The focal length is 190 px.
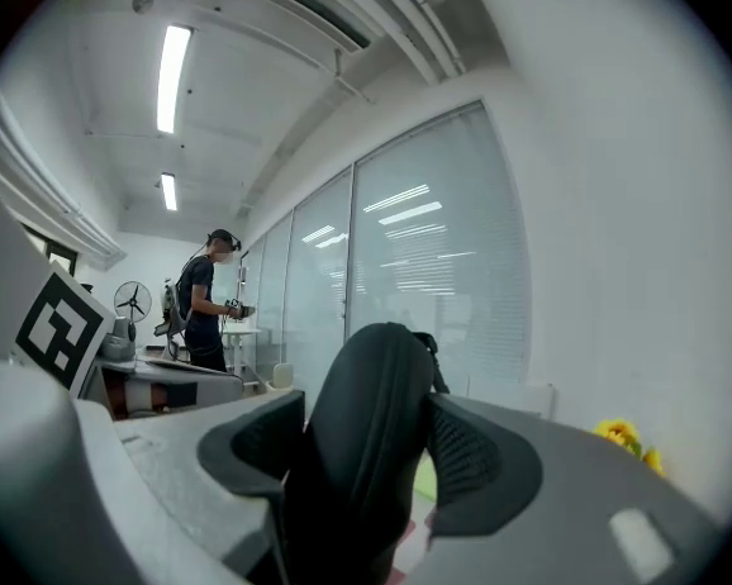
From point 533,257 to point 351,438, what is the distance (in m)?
0.887

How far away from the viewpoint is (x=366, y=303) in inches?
48.57

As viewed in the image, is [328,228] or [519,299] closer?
[519,299]

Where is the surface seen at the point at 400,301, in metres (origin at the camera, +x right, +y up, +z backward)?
(0.194, -0.053, -1.054)

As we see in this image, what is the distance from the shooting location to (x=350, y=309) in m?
1.333

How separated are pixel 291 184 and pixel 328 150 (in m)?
0.828

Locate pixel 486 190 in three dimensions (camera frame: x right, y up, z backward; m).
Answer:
(0.581, 0.497, -0.780)

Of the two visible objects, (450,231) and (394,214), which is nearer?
(450,231)

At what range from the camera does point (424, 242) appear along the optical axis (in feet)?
3.260

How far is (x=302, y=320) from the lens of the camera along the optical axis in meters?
1.771

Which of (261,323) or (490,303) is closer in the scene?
(490,303)

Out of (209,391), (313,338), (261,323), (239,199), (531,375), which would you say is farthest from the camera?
(239,199)

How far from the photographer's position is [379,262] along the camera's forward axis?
1198 millimetres

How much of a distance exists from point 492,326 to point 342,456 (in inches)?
33.24

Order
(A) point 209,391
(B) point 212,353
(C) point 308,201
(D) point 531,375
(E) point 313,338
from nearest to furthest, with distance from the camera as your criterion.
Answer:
1. (A) point 209,391
2. (D) point 531,375
3. (B) point 212,353
4. (E) point 313,338
5. (C) point 308,201

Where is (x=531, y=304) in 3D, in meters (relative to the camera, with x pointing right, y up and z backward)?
(0.649, -0.041, -0.616)

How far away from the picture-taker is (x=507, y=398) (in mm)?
574

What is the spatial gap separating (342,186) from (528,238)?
58.03 inches

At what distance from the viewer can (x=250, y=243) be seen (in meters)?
3.589

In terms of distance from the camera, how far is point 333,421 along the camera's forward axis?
0.279 feet

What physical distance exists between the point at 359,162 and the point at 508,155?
3.803ft

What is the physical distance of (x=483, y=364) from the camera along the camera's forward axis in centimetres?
71.7

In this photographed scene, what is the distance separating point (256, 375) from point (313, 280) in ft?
6.649
